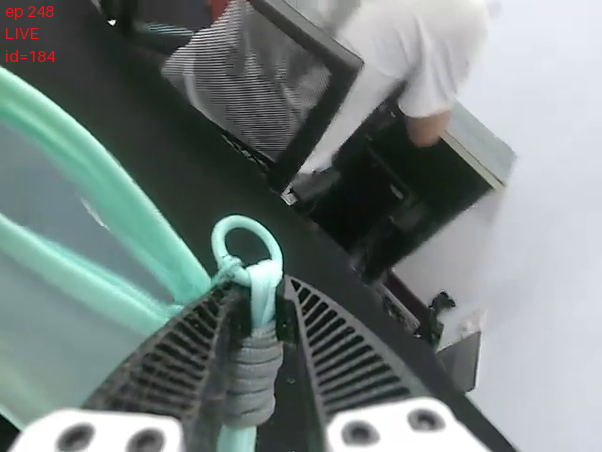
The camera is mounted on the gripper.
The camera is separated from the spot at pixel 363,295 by 51.8 cm.
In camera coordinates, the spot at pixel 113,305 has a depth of 14.6 cm.
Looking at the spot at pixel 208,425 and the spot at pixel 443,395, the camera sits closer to the spot at pixel 208,425.
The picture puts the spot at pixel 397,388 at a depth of 8.2 cm.
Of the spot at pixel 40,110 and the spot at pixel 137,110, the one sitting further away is the spot at pixel 137,110.
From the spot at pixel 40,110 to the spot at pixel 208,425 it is 10.4 cm.
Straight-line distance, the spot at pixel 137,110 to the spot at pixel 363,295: 34.9 cm.
